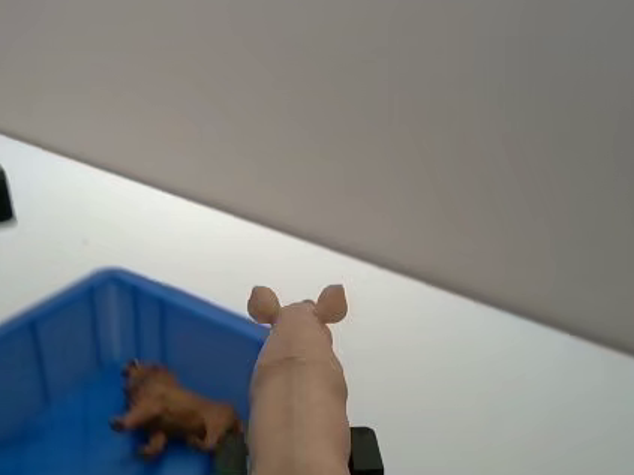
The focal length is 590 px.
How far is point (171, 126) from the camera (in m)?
0.616
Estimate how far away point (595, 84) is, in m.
0.410
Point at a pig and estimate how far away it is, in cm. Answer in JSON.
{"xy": [296, 433], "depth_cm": 14.6}
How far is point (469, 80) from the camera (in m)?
0.452
